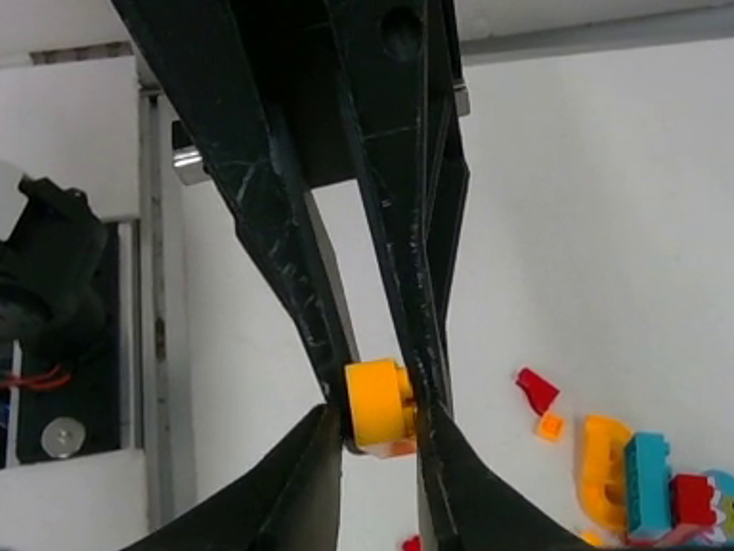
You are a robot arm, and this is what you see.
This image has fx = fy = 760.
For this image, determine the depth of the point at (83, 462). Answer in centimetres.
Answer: 53.1
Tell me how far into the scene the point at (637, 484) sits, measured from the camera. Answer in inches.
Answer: 18.6
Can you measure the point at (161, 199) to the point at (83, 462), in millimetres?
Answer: 234
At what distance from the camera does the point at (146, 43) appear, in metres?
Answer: 0.143
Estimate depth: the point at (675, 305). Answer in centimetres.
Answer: 58.9
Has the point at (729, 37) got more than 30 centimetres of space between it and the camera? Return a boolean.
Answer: True
